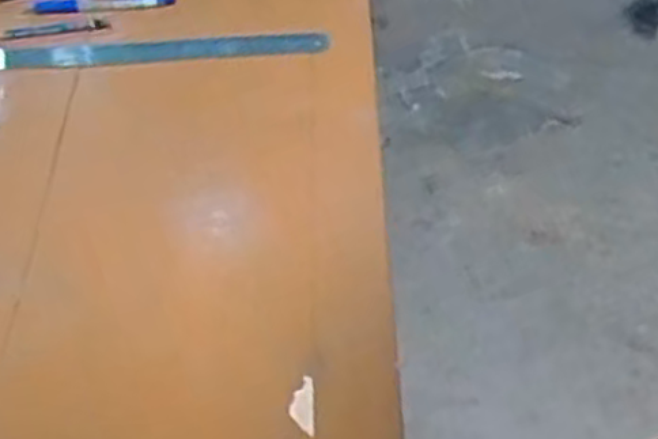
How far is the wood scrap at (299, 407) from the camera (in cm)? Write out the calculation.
Edges: (308, 375), (309, 438)
Physical size ≈ 3.8 cm
Size in pixels = √((309 - 308)² + (438 - 375)²) = 63 px
Focal length ≈ 960 px
Depth = focal length × physical size / size in pixels = 960 × 3.8 / 63 = 57.9 cm
